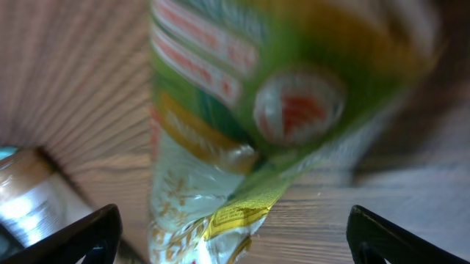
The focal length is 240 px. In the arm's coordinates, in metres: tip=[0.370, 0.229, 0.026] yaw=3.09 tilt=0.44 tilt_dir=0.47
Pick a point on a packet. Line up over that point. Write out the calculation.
Packet: pixel (280, 70)
Spot straight below the gripper: (252, 176)
Error right in the picture ≈ 0.006 m
Error up in the picture ≈ 0.051 m
Picture right, in the arm's axes = (cos(yaw), sin(yaw)) = (cos(3.09), sin(3.09)) = (-0.999, 0.052)
Picture up, in the arm's axes = (-sin(yaw), cos(yaw)) = (-0.052, -0.999)
Move = error right × picture right + error up × picture up = 0.006 × (-0.999, 0.052) + 0.051 × (-0.052, -0.999) = (-0.009, -0.051) m
New position = tip + move = (0.370, 0.229) + (-0.009, -0.051) = (0.361, 0.178) m
Distance to move = √((-0.009)² + (-0.051)²) = 0.052 m
Lined up before moving (within 0.02 m)? 0.052 ≥ 0.02, so no
